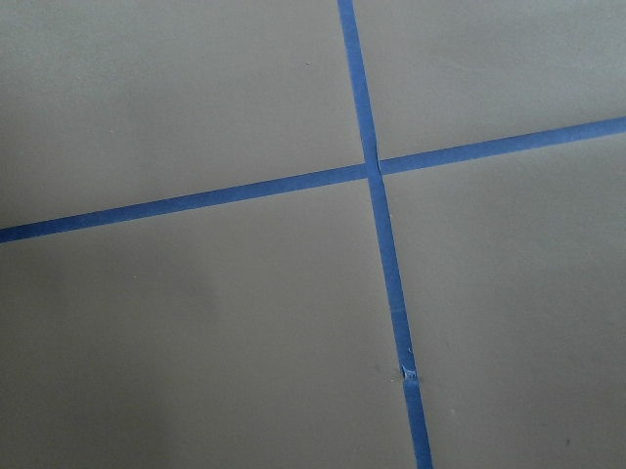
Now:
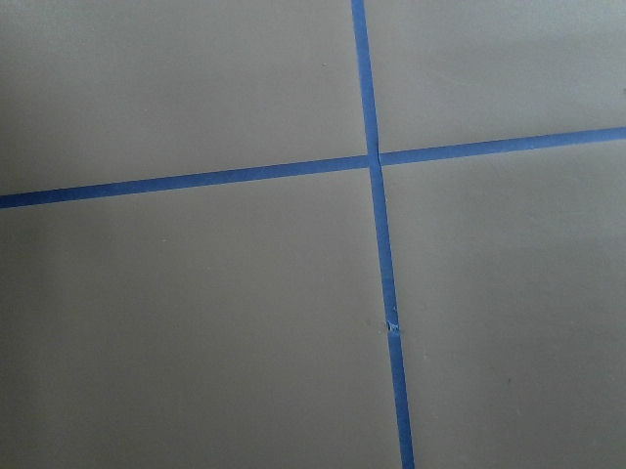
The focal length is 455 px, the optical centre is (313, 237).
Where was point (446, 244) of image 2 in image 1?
[470, 267]
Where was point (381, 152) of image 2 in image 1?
[382, 159]
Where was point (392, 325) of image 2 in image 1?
[408, 372]
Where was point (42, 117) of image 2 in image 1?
[5, 148]
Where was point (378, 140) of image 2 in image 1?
[376, 145]
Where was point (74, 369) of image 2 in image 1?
[38, 431]
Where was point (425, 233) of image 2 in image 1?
[443, 253]
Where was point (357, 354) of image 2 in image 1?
[366, 409]
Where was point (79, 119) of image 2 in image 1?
[42, 147]
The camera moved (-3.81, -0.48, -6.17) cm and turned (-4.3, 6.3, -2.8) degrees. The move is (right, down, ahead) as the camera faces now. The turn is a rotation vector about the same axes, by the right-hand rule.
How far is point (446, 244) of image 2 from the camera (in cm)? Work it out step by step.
Match in image 1: (470, 267)
Lens distortion: small
With the camera's turn undone = (470, 267) rotated by (4.3, -6.3, 2.8) degrees = (415, 239)
Disparity in x = 415 - 446 = -31 px
Pixels from centre = 415 - 313 = 102 px
Depth = (focal length · move right - pixels from centre · move ahead) / disparity = (455 · (-3.81) - 102 · (-6.17)) / (-31) = (-1733.55 - (-629.34)) / (-31) = -1104.21 / (-31) = 35.6 cm
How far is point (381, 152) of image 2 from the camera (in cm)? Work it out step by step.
Match in image 1: (382, 159)
Lens distortion: small
With the camera's turn undone = (382, 159) rotated by (4.3, -6.3, 2.8) degrees = (337, 127)
Disparity in x = 337 - 381 = -44 px
Pixels from centre = 337 - 313 = 24 px
Depth = (focal length · move right - pixels from centre · move ahead) / disparity = (455 · (-3.81) - 24 · (-6.17)) / (-44) = (-1733.55 - (-148.08)) / (-44) = -1585.47 / (-44) = 36.0 cm
